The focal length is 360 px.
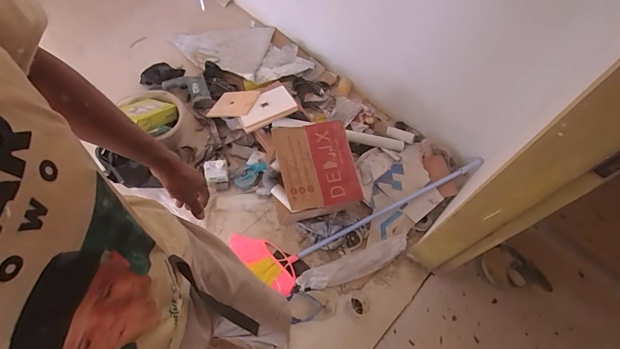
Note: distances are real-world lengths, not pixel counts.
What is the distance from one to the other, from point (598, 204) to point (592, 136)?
1097mm

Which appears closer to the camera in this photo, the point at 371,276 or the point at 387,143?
the point at 371,276

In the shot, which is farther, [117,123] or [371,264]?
[371,264]

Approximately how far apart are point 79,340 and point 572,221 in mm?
1697

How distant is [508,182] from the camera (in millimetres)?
795

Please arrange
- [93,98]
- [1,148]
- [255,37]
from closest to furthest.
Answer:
[1,148] → [93,98] → [255,37]

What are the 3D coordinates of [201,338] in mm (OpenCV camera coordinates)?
(-171, 258, 567)

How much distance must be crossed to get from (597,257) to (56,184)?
1.775 meters

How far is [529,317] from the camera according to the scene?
132.6 cm

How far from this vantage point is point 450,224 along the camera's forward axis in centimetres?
106.2

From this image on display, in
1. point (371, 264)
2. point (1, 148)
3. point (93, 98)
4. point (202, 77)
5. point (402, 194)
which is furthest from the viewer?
point (202, 77)

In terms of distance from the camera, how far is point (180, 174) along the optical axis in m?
0.597

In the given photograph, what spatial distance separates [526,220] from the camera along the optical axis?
860mm

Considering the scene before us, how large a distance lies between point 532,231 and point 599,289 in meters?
0.316

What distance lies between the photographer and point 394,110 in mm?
1635

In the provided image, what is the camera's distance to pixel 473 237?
1.031 metres

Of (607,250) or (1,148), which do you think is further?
(607,250)

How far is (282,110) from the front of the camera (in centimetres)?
148.5

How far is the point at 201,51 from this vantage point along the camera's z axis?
1.789 meters

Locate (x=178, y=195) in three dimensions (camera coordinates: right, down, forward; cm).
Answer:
(-22.2, 3.5, 60.9)

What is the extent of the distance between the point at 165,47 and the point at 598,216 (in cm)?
209.1

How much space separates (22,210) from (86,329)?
0.117m

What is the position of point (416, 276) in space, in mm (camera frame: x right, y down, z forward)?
(413, 394, 1396)
